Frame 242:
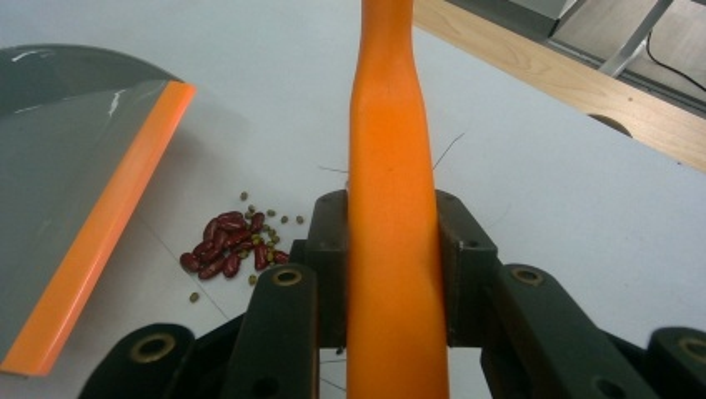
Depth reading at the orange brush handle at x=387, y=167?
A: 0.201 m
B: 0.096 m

B

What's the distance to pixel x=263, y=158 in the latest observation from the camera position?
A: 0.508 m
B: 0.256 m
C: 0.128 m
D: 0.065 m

B

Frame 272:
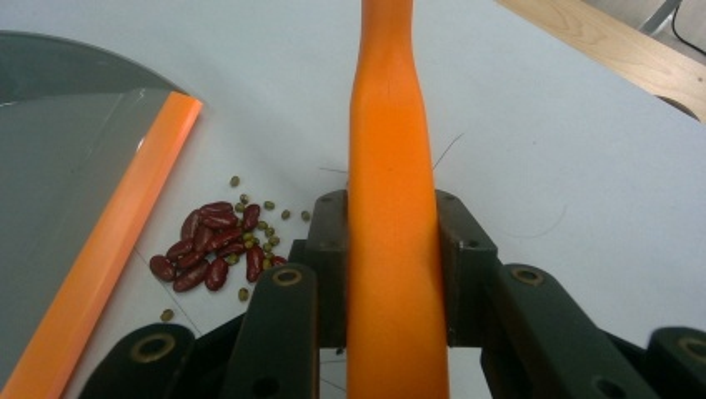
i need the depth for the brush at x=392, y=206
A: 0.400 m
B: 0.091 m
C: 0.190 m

B

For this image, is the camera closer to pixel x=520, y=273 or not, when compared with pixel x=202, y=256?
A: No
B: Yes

B

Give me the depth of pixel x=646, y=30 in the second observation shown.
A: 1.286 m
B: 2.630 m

A

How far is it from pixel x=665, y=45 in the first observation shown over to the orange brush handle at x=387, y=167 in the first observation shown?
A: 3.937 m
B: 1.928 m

B

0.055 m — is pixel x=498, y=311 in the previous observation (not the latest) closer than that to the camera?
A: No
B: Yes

A

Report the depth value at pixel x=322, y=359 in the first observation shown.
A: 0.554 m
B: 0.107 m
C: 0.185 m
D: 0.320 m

C

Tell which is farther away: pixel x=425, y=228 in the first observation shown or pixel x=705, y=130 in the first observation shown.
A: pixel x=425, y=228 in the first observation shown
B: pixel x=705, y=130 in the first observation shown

B

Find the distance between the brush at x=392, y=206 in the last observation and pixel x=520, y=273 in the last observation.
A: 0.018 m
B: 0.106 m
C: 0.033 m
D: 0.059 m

C

